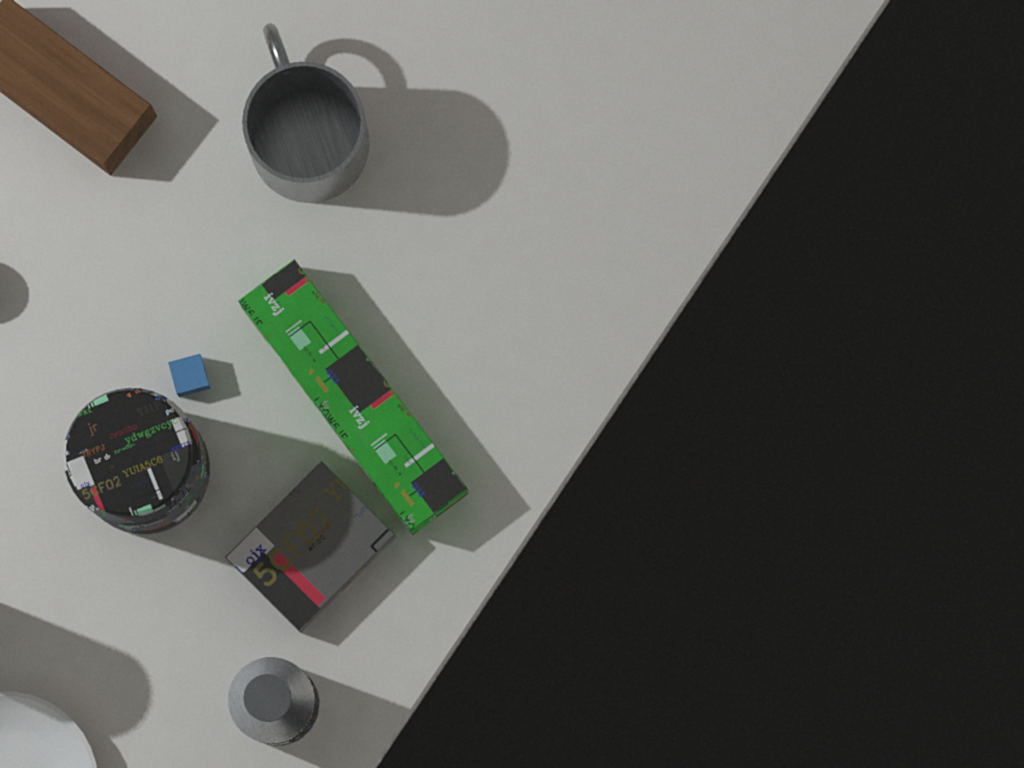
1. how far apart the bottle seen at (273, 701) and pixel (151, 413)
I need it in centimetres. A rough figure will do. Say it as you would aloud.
twenty centimetres
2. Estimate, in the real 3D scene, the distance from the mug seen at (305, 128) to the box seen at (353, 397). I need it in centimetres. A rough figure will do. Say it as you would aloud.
nineteen centimetres
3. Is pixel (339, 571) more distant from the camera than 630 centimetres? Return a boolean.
false
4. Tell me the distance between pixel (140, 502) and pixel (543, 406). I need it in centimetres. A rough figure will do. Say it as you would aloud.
thirty centimetres
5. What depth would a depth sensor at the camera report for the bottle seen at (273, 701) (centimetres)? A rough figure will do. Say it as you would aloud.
two hundred sixty-five centimetres
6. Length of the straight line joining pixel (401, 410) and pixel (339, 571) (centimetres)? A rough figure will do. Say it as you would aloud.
eleven centimetres
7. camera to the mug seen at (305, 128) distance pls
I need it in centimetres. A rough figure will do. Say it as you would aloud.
two hundred eighty-two centimetres
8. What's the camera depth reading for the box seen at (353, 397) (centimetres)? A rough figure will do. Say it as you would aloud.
two hundred seventy-six centimetres
